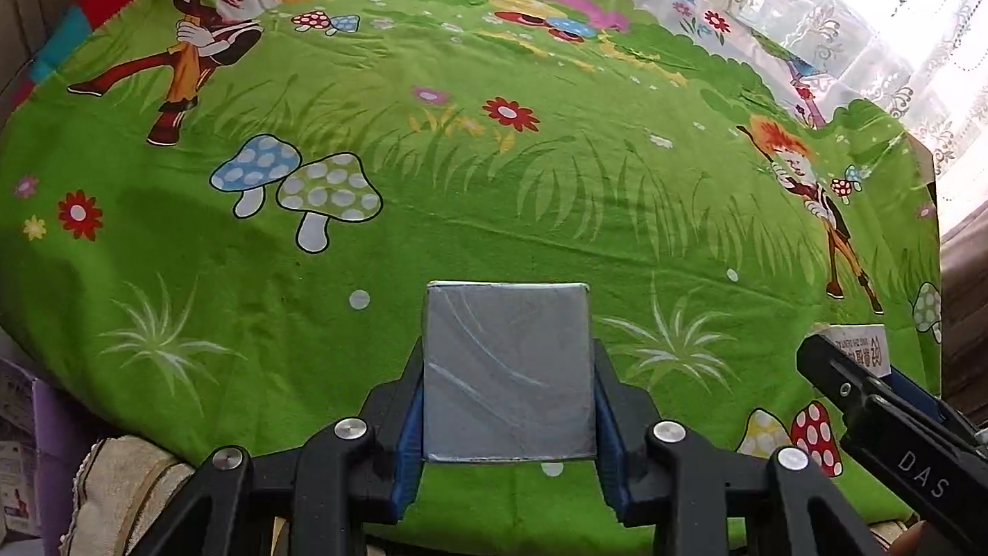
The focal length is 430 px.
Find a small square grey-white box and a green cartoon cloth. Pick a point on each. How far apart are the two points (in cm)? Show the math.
Small square grey-white box: at (508, 350), depth ≈ 9.5 cm
Green cartoon cloth: at (362, 99), depth ≈ 26.6 cm
Difference in the image plane ≈ 15.3 cm
Depth difference = 26.6 − 9.5 = 17.1 cm
Total distance = √(difference in the image plane² + depth difference²) = √(15.3² + 17.1²) = 22.9 cm
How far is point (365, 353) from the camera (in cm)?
17.2
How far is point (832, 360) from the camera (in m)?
0.13
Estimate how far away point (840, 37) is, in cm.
48.6
